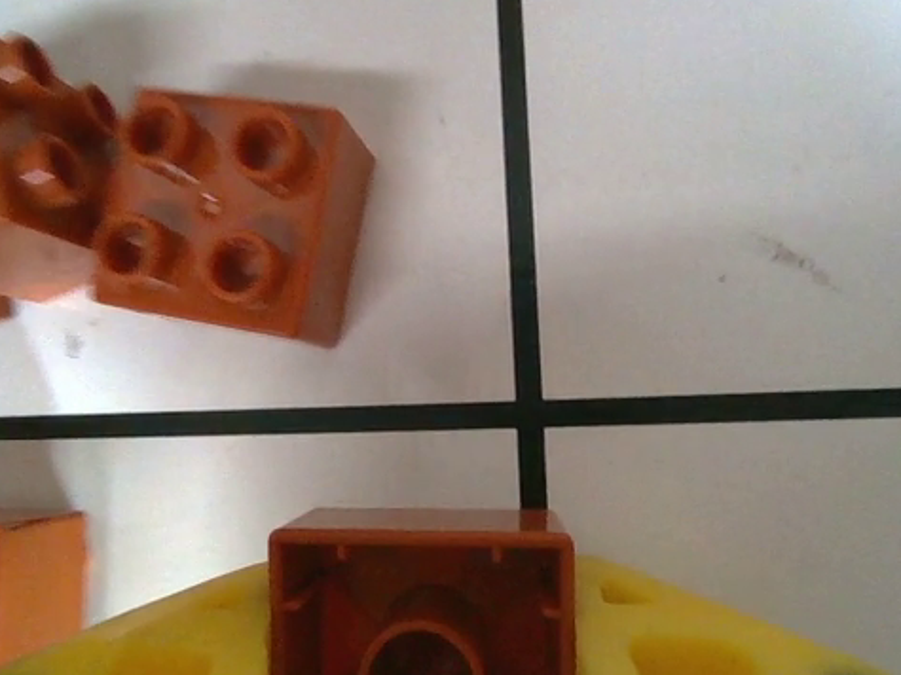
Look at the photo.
**Question:** If the robot grabbed at the view's centre and missed the orange-brown brick @ [238, 196], which way should the next attempt move, right or left?
**Answer:** Left.

**Question:** If you counted objects on each side of the photo's vertical midline, which side's count, right or left, would leave out the orange-brown brick @ [238, 196]?
**Answer:** Right.

